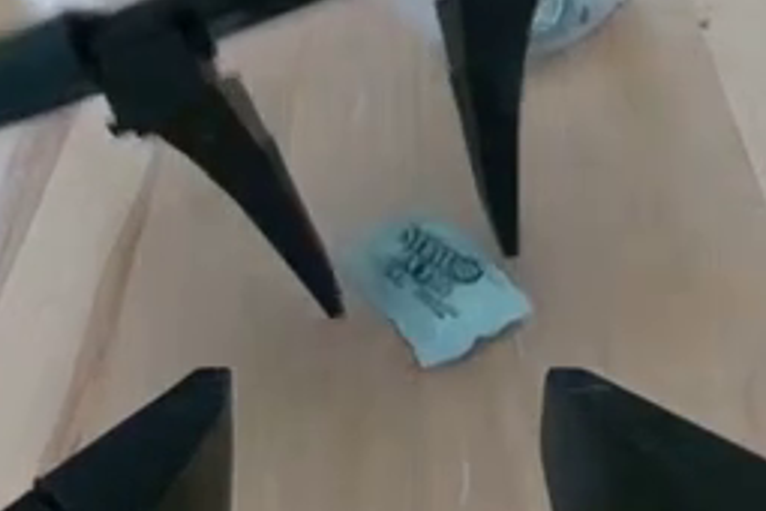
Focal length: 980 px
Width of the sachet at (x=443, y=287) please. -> Somewhere near 3.3cm.
